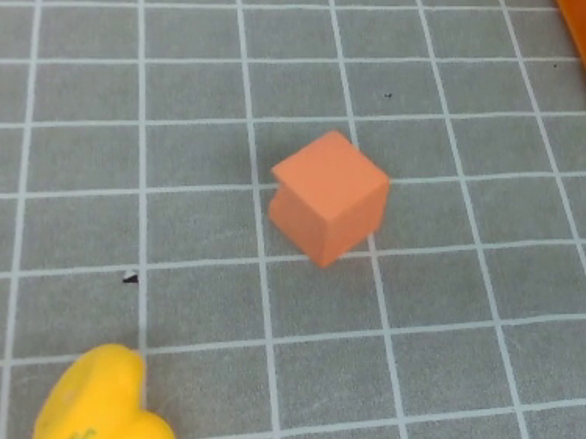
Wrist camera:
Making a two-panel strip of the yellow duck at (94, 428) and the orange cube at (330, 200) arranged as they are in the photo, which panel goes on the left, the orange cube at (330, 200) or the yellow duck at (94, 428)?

the yellow duck

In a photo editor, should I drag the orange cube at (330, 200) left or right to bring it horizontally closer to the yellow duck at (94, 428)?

left

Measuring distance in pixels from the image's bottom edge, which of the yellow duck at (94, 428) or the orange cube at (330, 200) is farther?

the orange cube

